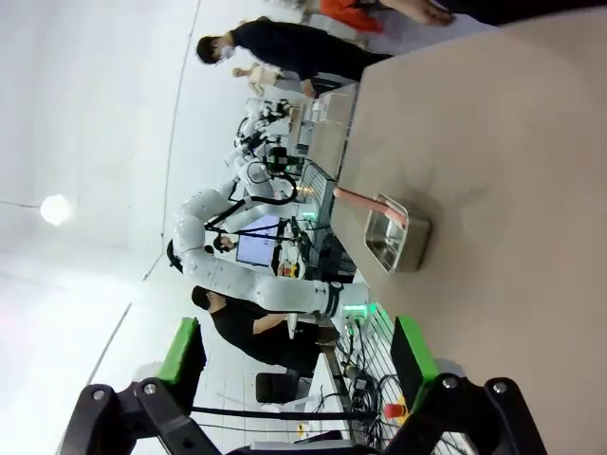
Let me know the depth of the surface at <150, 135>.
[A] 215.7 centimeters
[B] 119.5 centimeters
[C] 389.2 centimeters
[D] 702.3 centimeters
[C] 389.2 centimeters
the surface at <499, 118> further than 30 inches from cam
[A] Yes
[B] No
[B] No
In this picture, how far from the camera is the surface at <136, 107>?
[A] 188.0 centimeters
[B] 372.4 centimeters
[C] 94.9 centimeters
[B] 372.4 centimeters
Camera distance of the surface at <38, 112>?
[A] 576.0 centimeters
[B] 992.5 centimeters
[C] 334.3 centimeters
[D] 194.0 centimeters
[C] 334.3 centimeters
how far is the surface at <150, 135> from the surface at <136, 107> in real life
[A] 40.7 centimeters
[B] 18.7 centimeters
[A] 40.7 centimeters
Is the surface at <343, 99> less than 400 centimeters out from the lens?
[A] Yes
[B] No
[A] Yes
